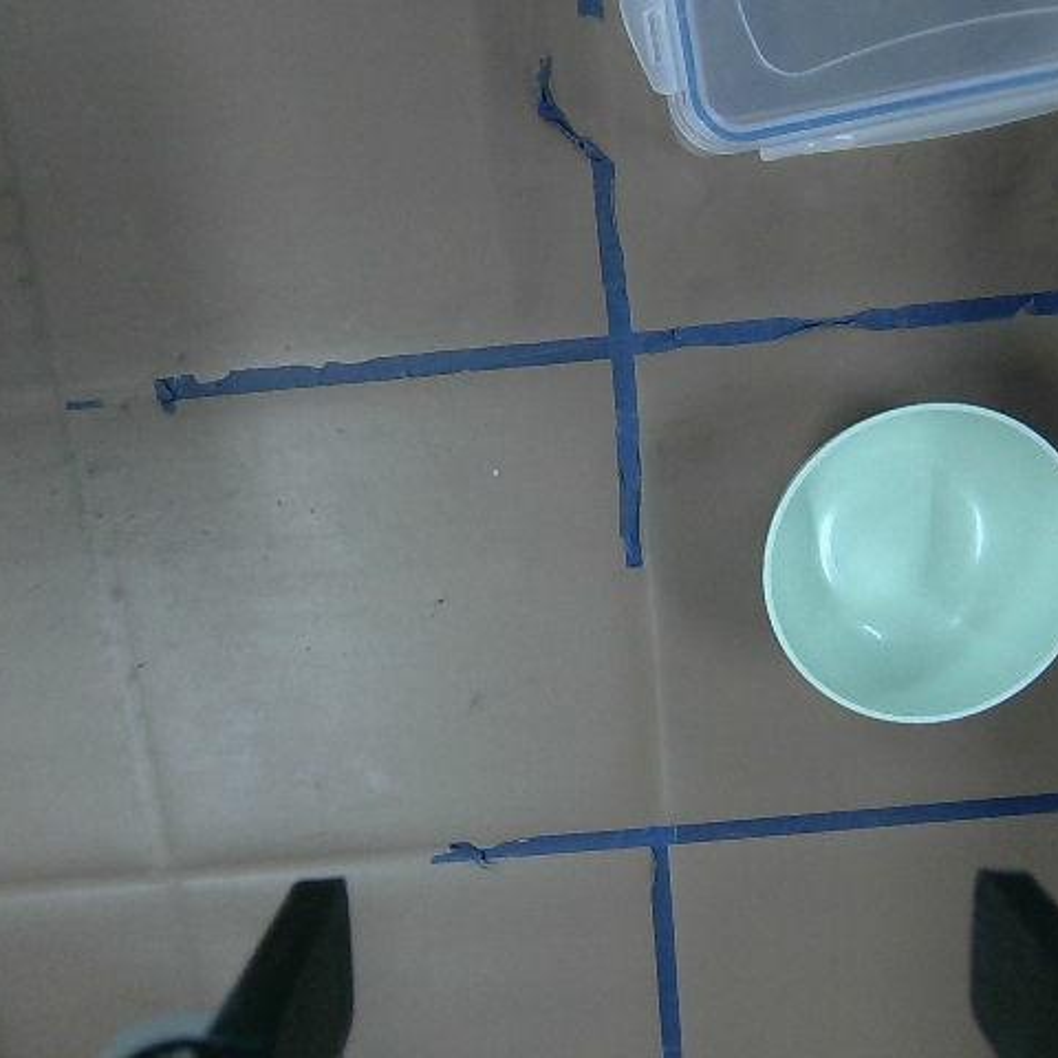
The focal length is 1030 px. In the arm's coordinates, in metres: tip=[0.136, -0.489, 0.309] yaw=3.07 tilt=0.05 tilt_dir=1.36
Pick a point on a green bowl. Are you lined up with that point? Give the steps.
Green bowl: at (931, 541)
Where the gripper would land: (612, 546)
Gap right in the picture ≈ 0.143 m
Gap up in the picture ≈ 0.000 m
Picture right, in the arm's axes = (cos(yaw), sin(yaw)) = (cos(3.07), sin(3.07)) = (-0.997, 0.072)
Picture up, in the arm's axes = (-sin(yaw), cos(yaw)) = (-0.072, -0.997)
Move = gap right · picture right + gap up · picture up = 0.143 · (-0.997, 0.072) + 0.000 · (-0.072, -0.997) = (-0.143, 0.010) m
New position = tip + move = (0.136, -0.489) + (-0.143, 0.010) = (-0.007, -0.479) m
Length of the move = √((-0.143)² + 0.010²) = 0.143 m
Lined up (within 0.02 m)? 0.143 ≥ 0.02, so no
